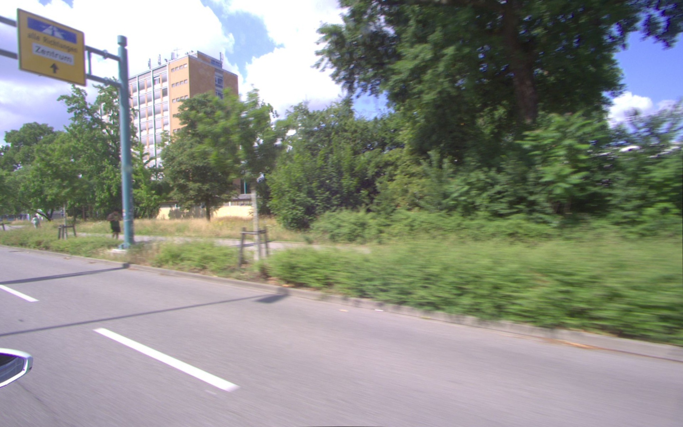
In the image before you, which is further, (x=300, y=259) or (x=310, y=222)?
(x=310, y=222)

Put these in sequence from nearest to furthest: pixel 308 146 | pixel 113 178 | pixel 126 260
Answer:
pixel 126 260
pixel 308 146
pixel 113 178

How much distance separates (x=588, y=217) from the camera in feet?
32.2

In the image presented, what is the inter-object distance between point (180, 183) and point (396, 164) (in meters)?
17.5

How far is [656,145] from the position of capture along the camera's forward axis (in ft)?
30.8

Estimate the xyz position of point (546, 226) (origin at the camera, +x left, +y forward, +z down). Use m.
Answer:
(-5.96, 10.18, 0.18)

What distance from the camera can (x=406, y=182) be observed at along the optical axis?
23.1 metres

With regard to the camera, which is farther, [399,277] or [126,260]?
[126,260]

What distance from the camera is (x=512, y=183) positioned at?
10.2 metres

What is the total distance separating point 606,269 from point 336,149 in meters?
19.6

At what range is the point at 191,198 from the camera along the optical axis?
30.1 metres

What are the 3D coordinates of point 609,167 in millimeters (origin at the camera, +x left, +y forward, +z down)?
(-7734, 10110, -1476)

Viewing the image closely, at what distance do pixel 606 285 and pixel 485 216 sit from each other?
850cm

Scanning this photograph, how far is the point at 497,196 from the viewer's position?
11.4m

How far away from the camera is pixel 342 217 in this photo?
14962 millimetres

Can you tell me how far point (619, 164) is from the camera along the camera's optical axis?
9742 millimetres

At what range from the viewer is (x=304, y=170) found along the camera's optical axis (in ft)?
72.2

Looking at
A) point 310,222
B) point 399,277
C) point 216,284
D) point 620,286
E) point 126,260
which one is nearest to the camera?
point 620,286

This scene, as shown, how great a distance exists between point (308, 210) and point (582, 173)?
13.2 meters

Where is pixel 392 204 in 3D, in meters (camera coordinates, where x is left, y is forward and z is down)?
(-2.01, 13.90, -0.61)

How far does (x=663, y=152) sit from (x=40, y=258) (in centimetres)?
2095

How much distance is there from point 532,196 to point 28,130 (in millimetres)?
93055

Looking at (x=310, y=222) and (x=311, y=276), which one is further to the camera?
(x=310, y=222)
